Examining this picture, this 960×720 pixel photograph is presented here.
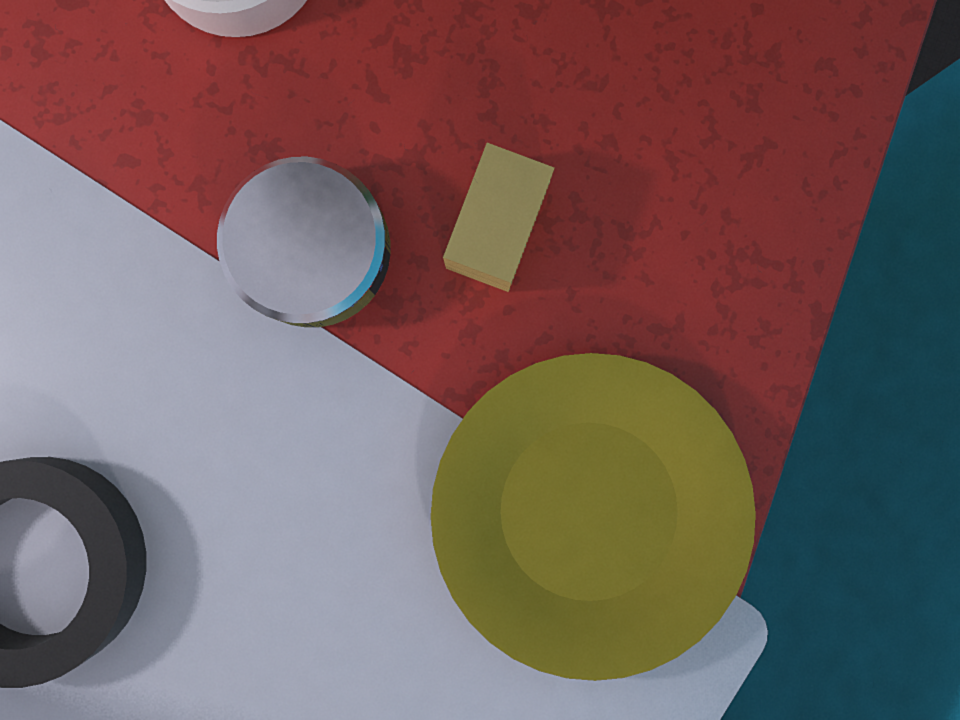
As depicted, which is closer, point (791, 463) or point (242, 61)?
point (242, 61)

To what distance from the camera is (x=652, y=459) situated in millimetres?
421

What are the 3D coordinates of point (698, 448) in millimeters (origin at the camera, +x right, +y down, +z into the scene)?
(115, 46, 413)

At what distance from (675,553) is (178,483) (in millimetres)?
268

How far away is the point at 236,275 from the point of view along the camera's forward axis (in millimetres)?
394

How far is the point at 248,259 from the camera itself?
15.51 inches

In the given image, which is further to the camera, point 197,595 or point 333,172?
point 197,595

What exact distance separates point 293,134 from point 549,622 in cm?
29.7

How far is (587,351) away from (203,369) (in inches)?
8.21

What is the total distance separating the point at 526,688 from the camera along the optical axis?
0.42m

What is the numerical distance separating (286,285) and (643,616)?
0.25 m

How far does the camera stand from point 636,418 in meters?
0.42

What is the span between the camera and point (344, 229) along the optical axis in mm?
395

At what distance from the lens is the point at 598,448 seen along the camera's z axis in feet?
1.38

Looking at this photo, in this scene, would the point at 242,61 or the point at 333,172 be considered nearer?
the point at 333,172

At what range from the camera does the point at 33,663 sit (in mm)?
396

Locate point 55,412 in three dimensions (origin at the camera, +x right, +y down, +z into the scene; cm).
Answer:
(-22.9, 2.8, 42.6)
